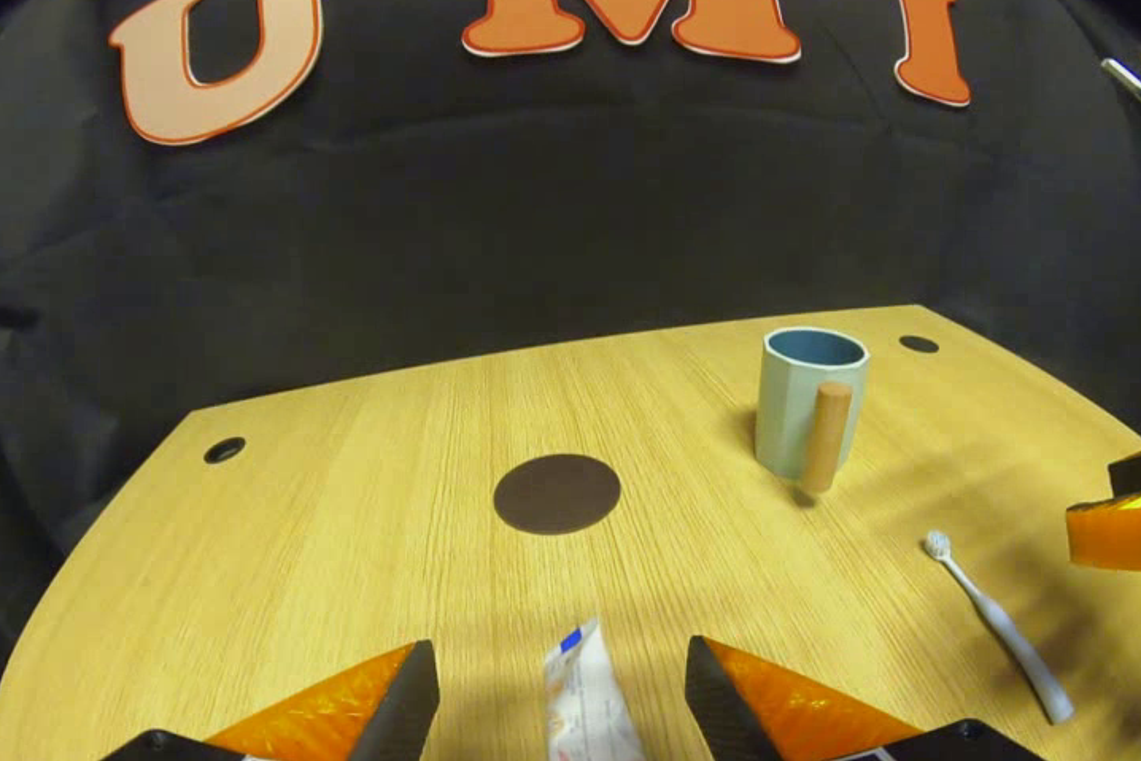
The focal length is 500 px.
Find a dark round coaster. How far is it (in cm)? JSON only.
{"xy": [561, 490], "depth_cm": 34.0}
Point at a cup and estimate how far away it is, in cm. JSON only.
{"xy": [793, 394], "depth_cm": 28.4}
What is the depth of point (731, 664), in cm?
11.9
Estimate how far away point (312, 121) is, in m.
0.35
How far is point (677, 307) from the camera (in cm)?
55.1
